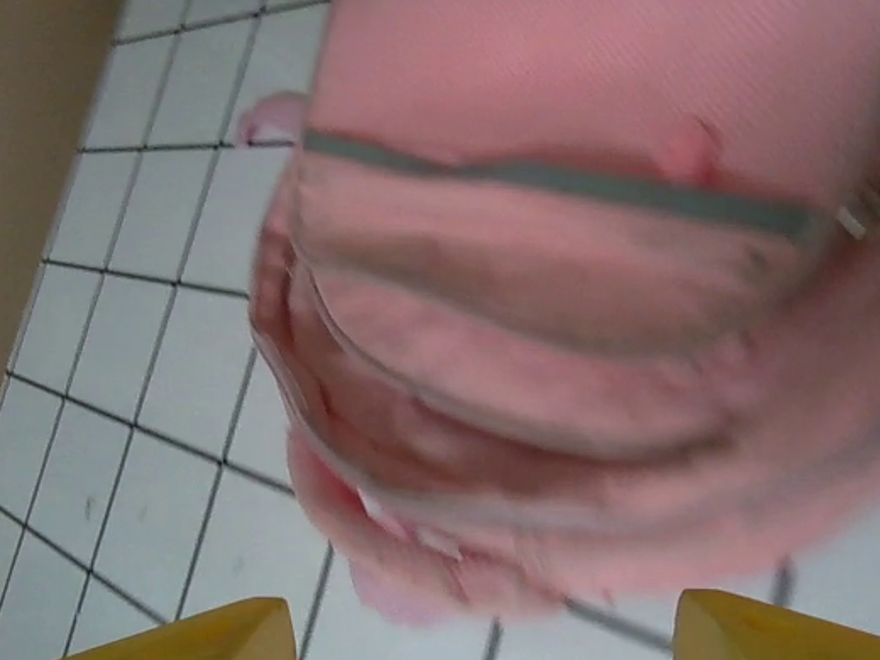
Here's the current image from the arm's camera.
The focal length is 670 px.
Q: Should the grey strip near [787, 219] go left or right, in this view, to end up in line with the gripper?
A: left
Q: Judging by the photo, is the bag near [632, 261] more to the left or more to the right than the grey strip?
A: left
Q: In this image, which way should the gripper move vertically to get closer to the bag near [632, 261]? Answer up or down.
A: up
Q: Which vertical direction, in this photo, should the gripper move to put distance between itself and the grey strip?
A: down
